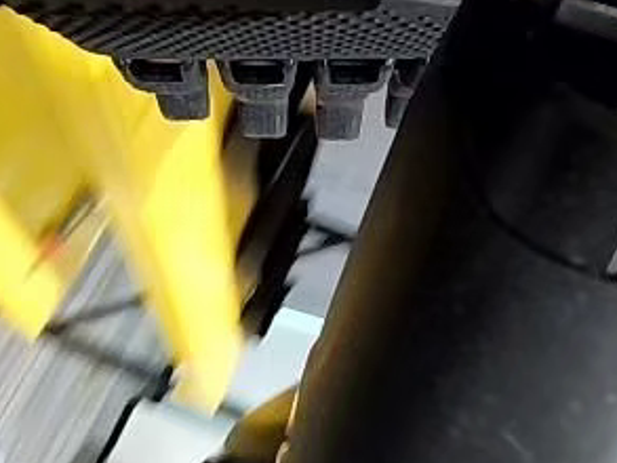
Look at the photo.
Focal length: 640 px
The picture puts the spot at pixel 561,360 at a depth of 66 millimetres.
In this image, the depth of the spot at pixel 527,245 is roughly 61 millimetres.
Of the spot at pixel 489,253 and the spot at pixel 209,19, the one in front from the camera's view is the spot at pixel 489,253.
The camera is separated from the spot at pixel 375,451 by 81 millimetres.
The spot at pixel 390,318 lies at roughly 73 millimetres from the camera.
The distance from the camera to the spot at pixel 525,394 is 69 millimetres.
